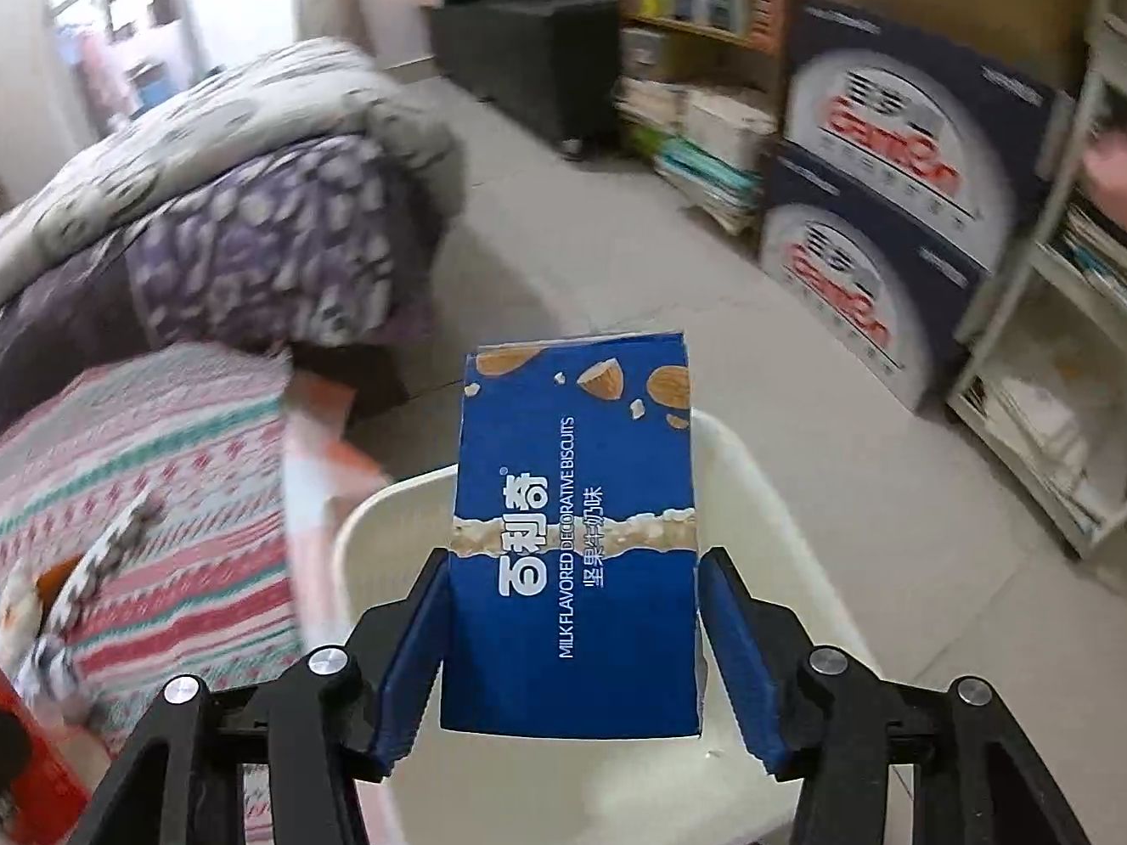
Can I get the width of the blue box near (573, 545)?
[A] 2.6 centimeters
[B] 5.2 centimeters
[B]
